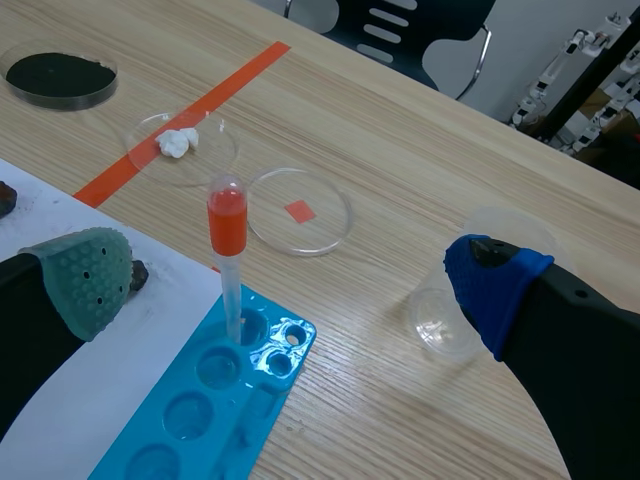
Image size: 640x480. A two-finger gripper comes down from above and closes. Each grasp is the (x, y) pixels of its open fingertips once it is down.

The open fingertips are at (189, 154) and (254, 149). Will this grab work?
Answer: No

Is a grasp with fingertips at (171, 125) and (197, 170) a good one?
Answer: Yes

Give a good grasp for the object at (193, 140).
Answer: [[179, 120], [179, 176]]

